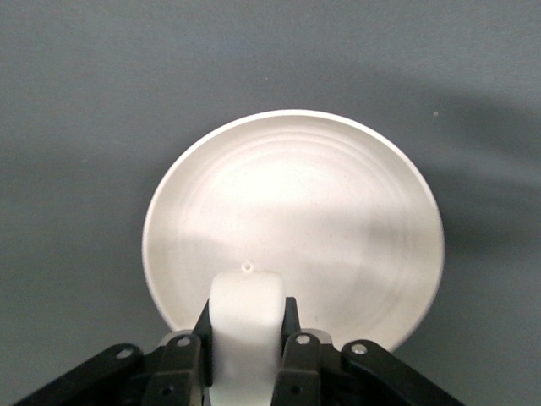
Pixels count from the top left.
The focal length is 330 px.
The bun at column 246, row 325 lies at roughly 0.127m from the camera.
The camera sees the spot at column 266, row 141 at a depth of 0.220m.
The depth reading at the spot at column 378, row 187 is 0.225m.
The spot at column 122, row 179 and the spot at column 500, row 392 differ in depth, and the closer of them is the spot at column 122, row 179.
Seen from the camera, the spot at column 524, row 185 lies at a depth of 0.230m.
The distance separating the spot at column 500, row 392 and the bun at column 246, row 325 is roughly 0.287m.
